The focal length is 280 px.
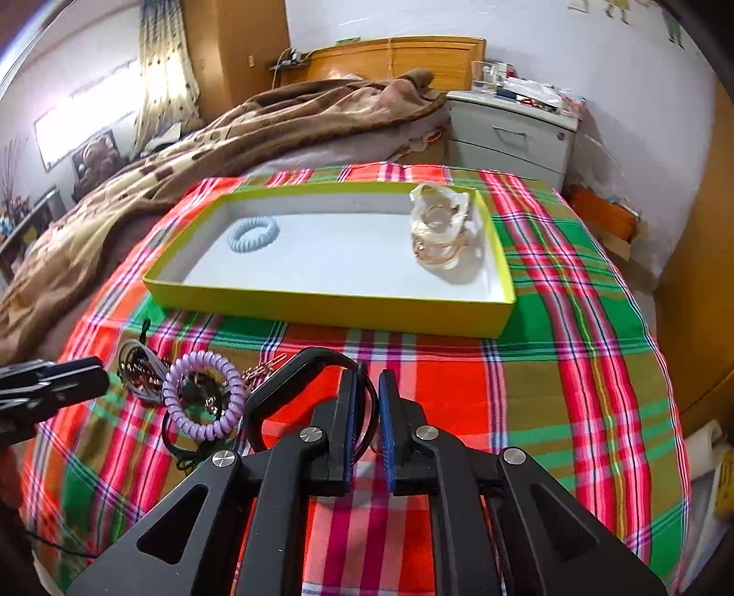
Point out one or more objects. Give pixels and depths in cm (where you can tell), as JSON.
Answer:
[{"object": "yellow box", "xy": [320, 312], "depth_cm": 16.8}, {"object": "black band", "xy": [293, 366]}, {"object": "grey nightstand", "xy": [513, 133], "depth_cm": 61.1}, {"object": "purple coil band", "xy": [204, 396]}, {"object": "plaid cloth", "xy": [458, 375], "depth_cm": 15.1}]

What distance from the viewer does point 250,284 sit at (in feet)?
0.70

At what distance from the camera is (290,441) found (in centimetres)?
7.5

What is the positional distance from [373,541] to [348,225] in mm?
245

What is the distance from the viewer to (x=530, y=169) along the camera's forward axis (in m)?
0.65

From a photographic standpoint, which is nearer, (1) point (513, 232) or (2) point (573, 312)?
(2) point (573, 312)

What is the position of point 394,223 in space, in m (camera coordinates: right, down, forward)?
(0.028, -0.080, 0.256)

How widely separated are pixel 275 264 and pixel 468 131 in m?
0.80

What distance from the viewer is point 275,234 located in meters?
0.25

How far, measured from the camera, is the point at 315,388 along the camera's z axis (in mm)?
152

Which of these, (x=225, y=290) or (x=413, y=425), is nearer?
(x=413, y=425)

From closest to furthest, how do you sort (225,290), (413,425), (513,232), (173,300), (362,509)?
(413,425) < (362,509) < (225,290) < (173,300) < (513,232)

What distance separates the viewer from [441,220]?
0.659 feet

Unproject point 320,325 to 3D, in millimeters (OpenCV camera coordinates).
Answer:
(-29, 11, 181)

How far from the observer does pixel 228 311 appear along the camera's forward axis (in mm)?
187

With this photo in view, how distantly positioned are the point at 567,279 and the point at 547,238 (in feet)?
0.20

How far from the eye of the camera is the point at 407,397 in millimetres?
146

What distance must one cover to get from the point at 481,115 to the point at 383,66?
792 millimetres
